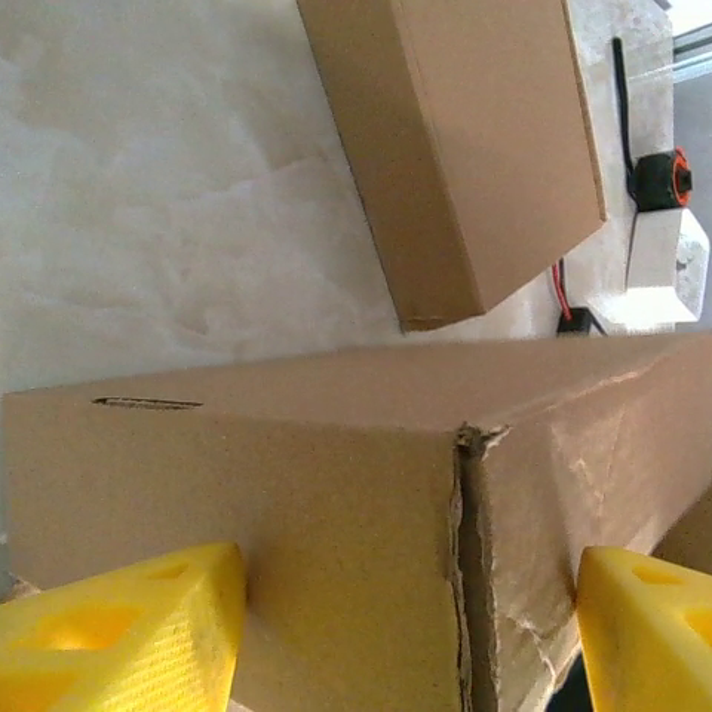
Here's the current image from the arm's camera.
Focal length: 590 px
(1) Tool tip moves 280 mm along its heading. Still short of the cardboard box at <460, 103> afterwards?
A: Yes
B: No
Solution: B: No
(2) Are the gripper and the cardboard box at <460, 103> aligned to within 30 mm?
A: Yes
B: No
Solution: B: No
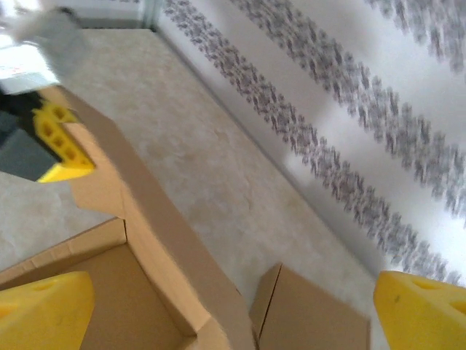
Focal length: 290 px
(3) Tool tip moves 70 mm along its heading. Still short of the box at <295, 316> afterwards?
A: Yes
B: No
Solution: A: Yes
